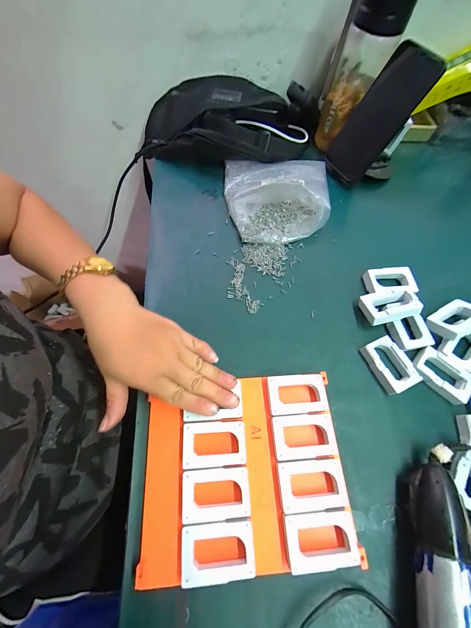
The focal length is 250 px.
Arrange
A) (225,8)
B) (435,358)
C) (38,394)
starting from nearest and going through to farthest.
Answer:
(38,394)
(435,358)
(225,8)

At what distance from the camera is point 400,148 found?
1.593 feet

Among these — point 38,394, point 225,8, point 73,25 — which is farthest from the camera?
point 73,25

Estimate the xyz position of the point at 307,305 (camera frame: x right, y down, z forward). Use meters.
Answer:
(0.094, -0.011, 0.326)

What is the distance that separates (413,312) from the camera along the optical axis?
0.991 ft

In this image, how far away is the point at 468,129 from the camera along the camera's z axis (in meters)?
0.46

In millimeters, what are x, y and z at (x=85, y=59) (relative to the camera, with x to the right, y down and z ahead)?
(-274, -465, 460)

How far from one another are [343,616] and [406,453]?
5.88 inches

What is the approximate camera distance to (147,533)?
22.2 centimetres

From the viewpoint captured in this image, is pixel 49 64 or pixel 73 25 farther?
pixel 49 64

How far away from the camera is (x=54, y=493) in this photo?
231mm

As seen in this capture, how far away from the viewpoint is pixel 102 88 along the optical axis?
19.87 inches

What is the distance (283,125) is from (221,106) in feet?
0.37

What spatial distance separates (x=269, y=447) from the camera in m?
0.25

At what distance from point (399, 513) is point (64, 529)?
1.091 feet

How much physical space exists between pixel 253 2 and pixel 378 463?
2.026 ft

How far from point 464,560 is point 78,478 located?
35.0 centimetres

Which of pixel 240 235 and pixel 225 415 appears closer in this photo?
pixel 225 415

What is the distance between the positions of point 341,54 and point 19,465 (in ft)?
1.95

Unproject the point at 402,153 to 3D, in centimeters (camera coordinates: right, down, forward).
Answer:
(32.6, -31.5, 49.2)

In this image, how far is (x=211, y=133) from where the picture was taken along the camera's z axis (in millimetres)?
381

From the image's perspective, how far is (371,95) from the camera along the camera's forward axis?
36.3cm
